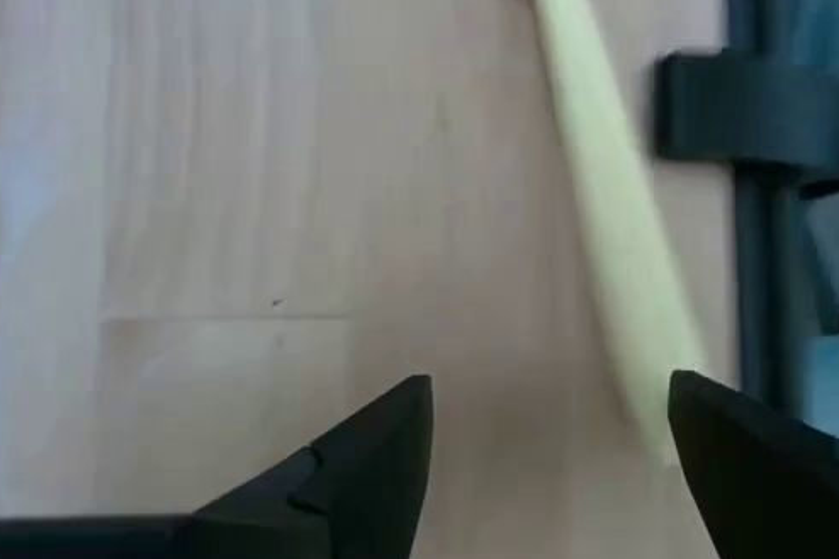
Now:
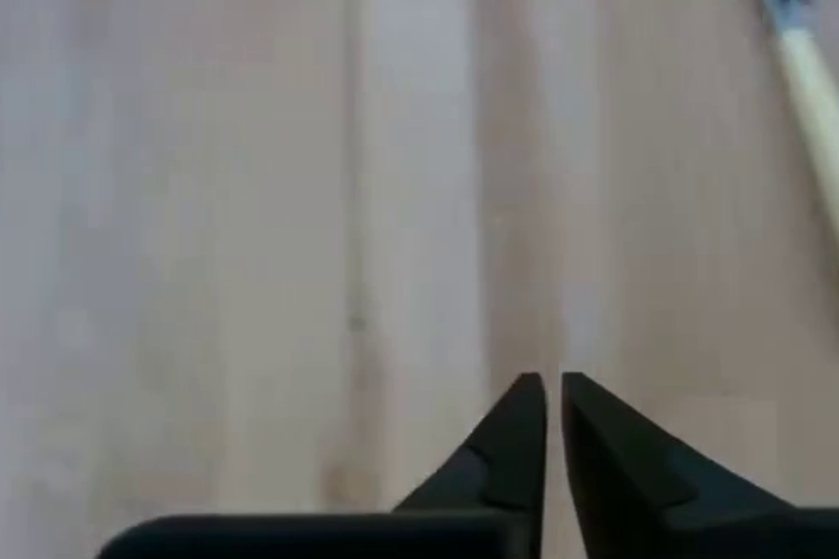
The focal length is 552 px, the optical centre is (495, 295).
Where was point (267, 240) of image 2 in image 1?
out of view
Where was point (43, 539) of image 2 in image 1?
out of view
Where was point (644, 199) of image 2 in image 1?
[147, 10]
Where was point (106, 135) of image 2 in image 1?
out of view
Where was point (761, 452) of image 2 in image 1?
[305, 415]
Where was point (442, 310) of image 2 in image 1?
out of view
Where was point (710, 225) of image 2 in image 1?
[253, 65]
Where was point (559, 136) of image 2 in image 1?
out of view
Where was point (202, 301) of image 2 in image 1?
out of view
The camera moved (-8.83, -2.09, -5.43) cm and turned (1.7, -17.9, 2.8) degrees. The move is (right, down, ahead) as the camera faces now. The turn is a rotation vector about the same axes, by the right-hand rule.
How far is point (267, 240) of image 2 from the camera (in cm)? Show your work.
In image 1: out of view, so can't triangulate
Depth by eye ≈ 20.2 cm
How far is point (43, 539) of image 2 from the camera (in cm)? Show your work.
In image 1: out of view, so can't triangulate
Depth by eye ≈ 20.4 cm
